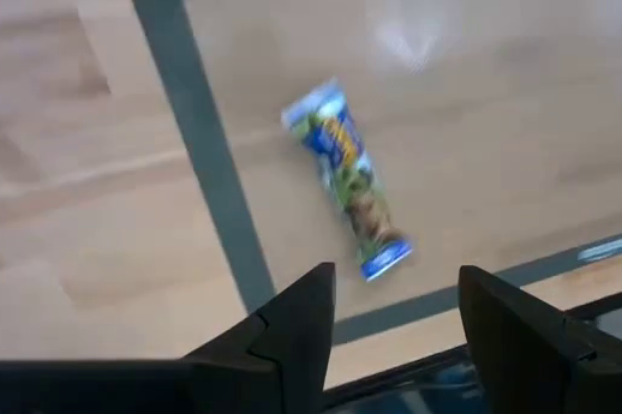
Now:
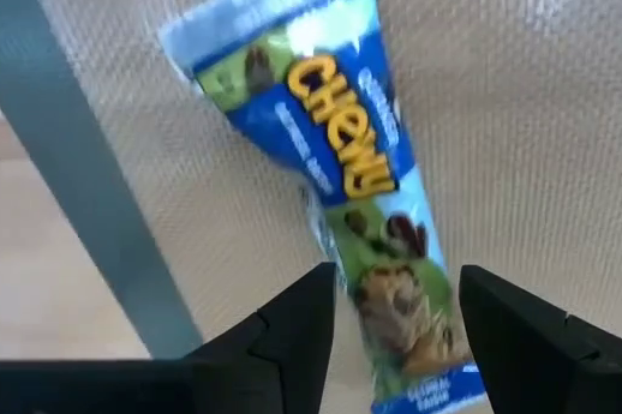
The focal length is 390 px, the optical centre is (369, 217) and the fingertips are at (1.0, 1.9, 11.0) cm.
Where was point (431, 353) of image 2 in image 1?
[382, 228]
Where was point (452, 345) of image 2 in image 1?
[390, 222]
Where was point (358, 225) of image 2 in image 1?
[346, 175]
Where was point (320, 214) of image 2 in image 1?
[330, 174]
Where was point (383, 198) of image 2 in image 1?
[356, 162]
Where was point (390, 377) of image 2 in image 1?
[366, 243]
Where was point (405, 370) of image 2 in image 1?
[373, 239]
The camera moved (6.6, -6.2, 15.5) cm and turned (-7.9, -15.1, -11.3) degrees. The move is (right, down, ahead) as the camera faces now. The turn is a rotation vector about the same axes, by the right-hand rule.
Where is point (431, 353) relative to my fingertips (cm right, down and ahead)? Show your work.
In image 1: (382, 228)
Lens distortion: small
With the camera's turn undone = (382, 228) rotated by (7.9, 15.1, 11.3) degrees = (491, 186)
Shift in y = 186 − 353 = -167 px
Pixels from centre = 186 − 217 = -31 px
Depth = (focal length × move down − pixels from centre × move ahead) / shift = (390 × (-6.2) − (-31) × 15.5) / (-167) = (-2418 − (-480.5)) / (-167) = -1937.5 / (-167) = 11.6 cm
Right of the camera = (x − centre x) × depth / focal length = (431 − 369) × 11.6 / 390 = 1.8 cm
Down from the camera = (y − centre y) × depth / focal length = (353 − 217) × 11.6 / 390 = 4.0 cm
Offset = (right, down, depth) − fingertips = (1.8, 4.0, 11.6) − (1.0, 1.9, 11.0) = (0.8, 2.1, 0.6) cm
Would closing now pinch that exact spot? no
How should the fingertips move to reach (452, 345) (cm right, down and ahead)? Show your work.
In image 1: (390, 222)
Lens distortion: small
With the camera's turn undone = (390, 222) rotated by (7.9, 15.1, 11.3) degrees = (501, 182)
Shift in y = 182 − 345 = -163 px
Pixels from centre = 182 − 217 = -35 px
Depth = (focal length × move down − pixels from centre × move ahead) / shift = (390 × (-6.2) − (-35) × 15.5) / (-163) = (-2418 − (-542.5)) / (-163) = -1875.5 / (-163) = 11.5 cm
Right of the camera = (x − centre x) × depth / focal length = (452 − 369) × 11.5 / 390 = 2.4 cm
Down from the camera = (y − centre y) × depth / focal length = (345 − 217) × 11.5 / 390 = 3.8 cm
Offset = (right, down, depth) − fingertips = (2.4, 3.8, 11.5) − (1.0, 1.9, 11.0) = (1.4, 1.9, 0.5) cm
Would closing now pinch that exact spot? no
